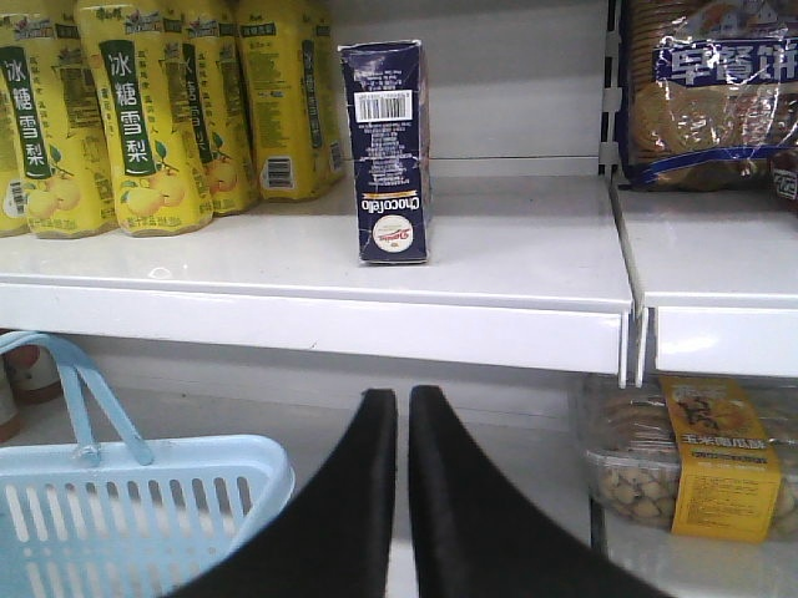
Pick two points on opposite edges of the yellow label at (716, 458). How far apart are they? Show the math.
Real span ≈ 7.5 cm
Endpoints: (683, 461), (775, 453)
Apparent span = √((775 - 683)² + (461 - 453)²) = 92 px
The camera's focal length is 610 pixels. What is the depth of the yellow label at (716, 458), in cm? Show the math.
Depth = focal length · real span / apparent span = 610 · 7.5 / 92 = 49.7 cm
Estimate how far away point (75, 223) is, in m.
0.469
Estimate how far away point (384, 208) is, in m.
0.348
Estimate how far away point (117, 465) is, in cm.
42.7
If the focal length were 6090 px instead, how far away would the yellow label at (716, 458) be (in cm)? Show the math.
Depth = focal length · real span / apparent span = 6090 · 7.5 / 92 = 496.5 cm
